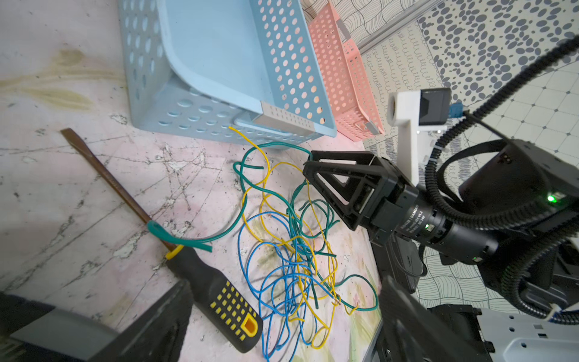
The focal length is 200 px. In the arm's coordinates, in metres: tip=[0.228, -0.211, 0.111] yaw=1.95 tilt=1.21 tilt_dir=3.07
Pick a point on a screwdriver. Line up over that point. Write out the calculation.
Screwdriver: at (216, 295)
Where the gripper would land: (201, 296)
Error right in the image ≈ 0.011 m
Error up in the image ≈ 0.001 m
Image right, in the arm's axes = (cos(yaw), sin(yaw)) = (cos(1.95), sin(1.95)) = (-0.370, 0.929)
Image up, in the arm's axes = (-sin(yaw), cos(yaw)) = (-0.929, -0.370)
Move = error right × image right + error up × image up = 0.011 × (-0.370, 0.929) + 0.001 × (-0.929, -0.370) = (-0.005, 0.010) m
Goal = tip + move = (0.228, -0.211) + (-0.005, 0.010) = (0.223, -0.201) m
Length of the move = √((-0.005)² + 0.010²) = 0.011 m
Already lined up (within 0.02 m)? 0.011 < 0.02, so yes
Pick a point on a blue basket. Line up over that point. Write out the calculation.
Blue basket: at (188, 116)
Where the gripper would land: (201, 296)
Error right in the image ≈ -0.046 m
Error up in the image ≈ 0.112 m
Image right, in the arm's axes = (cos(yaw), sin(yaw)) = (cos(1.95), sin(1.95)) = (-0.370, 0.929)
Image up, in the arm's axes = (-sin(yaw), cos(yaw)) = (-0.929, -0.370)
Move = error right × image right + error up × image up = -0.046 × (-0.370, 0.929) + 0.112 × (-0.929, -0.370) = (-0.087, -0.084) m
Goal = tip + move = (0.228, -0.211) + (-0.087, -0.084) = (0.141, -0.295) m
Length of the move = √((-0.087)² + (-0.084)²) = 0.121 m
Already lined up (within 0.02 m)? 0.121 ≥ 0.02, so no
